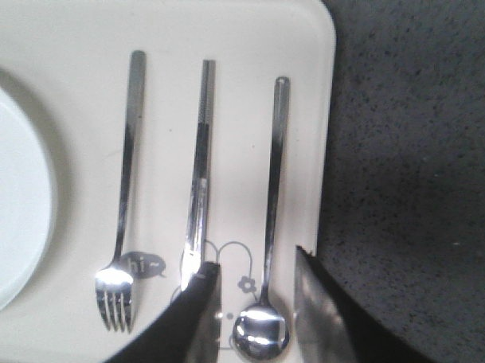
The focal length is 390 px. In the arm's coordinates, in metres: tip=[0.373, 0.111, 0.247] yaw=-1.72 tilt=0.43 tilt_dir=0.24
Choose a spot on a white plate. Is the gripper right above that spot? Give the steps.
White plate: at (25, 189)
Where the gripper would land: (296, 240)
Error right in the image ≈ -0.176 m
Error up in the image ≈ 0.036 m
Image right, in the arm's axes = (cos(yaw), sin(yaw)) = (cos(-1.72), sin(-1.72)) = (-0.149, -0.989)
Image up, in the arm's axes = (-sin(yaw), cos(yaw)) = (0.989, -0.149)
Move = error right × image right + error up × image up = -0.176 × (-0.149, -0.989) + 0.036 × (0.989, -0.149) = (0.062, 0.169) m
Goal = tip + move = (0.373, 0.111) + (0.062, 0.169) = (0.435, 0.280) m
Length of the move = √(0.062² + 0.169²) = 0.180 m
Lined up (within 0.02 m)? 0.180 ≥ 0.02, so no
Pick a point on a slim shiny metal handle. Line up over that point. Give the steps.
Slim shiny metal handle: at (282, 87)
Where the gripper would land: (296, 240)
Error right in the image ≈ -0.006 m
Error up in the image ≈ 0.096 m
Image right, in the arm's axes = (cos(yaw), sin(yaw)) = (cos(-1.72), sin(-1.72)) = (-0.149, -0.989)
Image up, in the arm's axes = (-sin(yaw), cos(yaw)) = (0.989, -0.149)
Move = error right × image right + error up × image up = -0.006 × (-0.149, -0.989) + 0.096 × (0.989, -0.149) = (0.096, -0.008) m
Goal = tip + move = (0.373, 0.111) + (0.096, -0.008) = (0.469, 0.103) m
Length of the move = √(0.096² + (-0.008)²) = 0.096 m
Lined up already (within 0.02 m)? 0.096 ≥ 0.02, so no
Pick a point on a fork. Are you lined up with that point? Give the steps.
Fork: at (114, 282)
Where the gripper would land: (296, 240)
Error right in the image ≈ -0.116 m
Error up in the image ≈ -0.024 m
Image right, in the arm's axes = (cos(yaw), sin(yaw)) = (cos(-1.72), sin(-1.72)) = (-0.149, -0.989)
Image up, in the arm's axes = (-sin(yaw), cos(yaw)) = (0.989, -0.149)
Move = error right × image right + error up × image up = -0.116 × (-0.149, -0.989) + (-0.024) × (0.989, -0.149) = (-0.006, 0.118) m
Goal = tip + move = (0.373, 0.111) + (-0.006, 0.118) = (0.367, 0.229) m
Length of the move = √((-0.006)² + 0.118²) = 0.118 m
Lined up (within 0.02 m)? 0.118 ≥ 0.02, so no
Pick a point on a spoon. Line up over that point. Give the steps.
Spoon: at (260, 336)
Where the gripper would land: (296, 240)
Error right in the image ≈ -0.024 m
Error up in the image ≈ -0.060 m
Image right, in the arm's axes = (cos(yaw), sin(yaw)) = (cos(-1.72), sin(-1.72)) = (-0.149, -0.989)
Image up, in the arm's axes = (-sin(yaw), cos(yaw)) = (0.989, -0.149)
Move = error right × image right + error up × image up = -0.024 × (-0.149, -0.989) + (-0.060) × (0.989, -0.149) = (-0.056, 0.033) m
Goal = tip + move = (0.373, 0.111) + (-0.056, 0.033) = (0.317, 0.144) m
Length of the move = √((-0.056)² + 0.033²) = 0.065 m
Lined up already (within 0.02 m)? 0.065 ≥ 0.02, so no
